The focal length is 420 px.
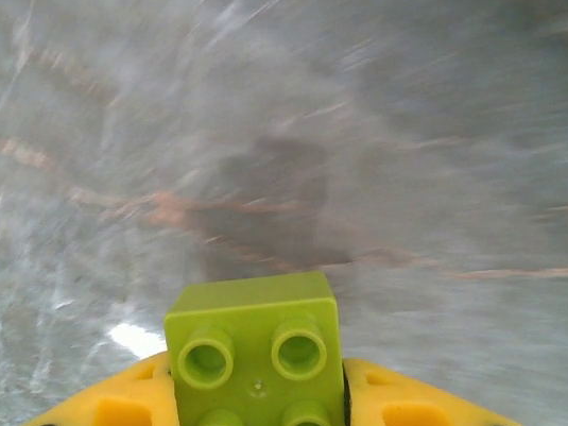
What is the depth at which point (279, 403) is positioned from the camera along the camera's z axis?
7.3 centimetres

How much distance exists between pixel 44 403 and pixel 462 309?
12.9 centimetres

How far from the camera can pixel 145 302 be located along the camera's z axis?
0.120m

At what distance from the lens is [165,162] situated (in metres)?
0.116

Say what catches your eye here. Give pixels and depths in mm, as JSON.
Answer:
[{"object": "light green four-stud lego", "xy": [254, 381], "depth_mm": 73}]

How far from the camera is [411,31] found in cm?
11.6

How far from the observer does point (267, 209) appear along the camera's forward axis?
11.9 cm

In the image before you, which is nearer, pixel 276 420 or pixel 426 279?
pixel 276 420

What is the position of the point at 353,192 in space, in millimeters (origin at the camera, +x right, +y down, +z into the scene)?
(20, -6, 119)

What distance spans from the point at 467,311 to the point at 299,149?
0.226 feet

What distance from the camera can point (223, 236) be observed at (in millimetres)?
119

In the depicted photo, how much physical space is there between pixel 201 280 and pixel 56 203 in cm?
4.7

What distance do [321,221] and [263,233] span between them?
1.7cm

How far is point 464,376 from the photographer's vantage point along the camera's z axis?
0.125 m

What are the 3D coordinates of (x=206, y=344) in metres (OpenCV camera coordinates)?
(-0.013, 0.022, 0.069)

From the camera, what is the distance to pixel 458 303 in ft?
0.402

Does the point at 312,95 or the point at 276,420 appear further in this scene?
the point at 312,95
